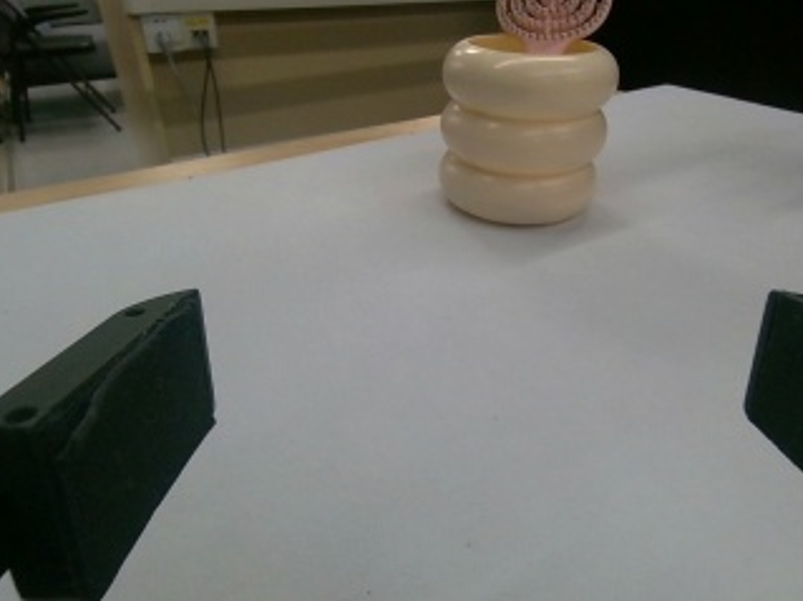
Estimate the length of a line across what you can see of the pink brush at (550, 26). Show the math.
Real size ≈ 5.2 cm
Edge pixels: (502, 26), (597, 26)
Size in pixels = 597 - 502 = 95 px
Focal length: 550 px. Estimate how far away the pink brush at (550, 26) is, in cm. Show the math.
Distance = focal length · real size / size in pixels = 550 · 5.2 / 95 = 30.1 cm
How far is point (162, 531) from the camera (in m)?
0.16
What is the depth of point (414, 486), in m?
0.18
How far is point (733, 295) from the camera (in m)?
0.28
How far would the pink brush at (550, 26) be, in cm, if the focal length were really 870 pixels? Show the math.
Distance = focal length · real size / size in pixels = 870 · 5.2 / 95 = 47.6 cm
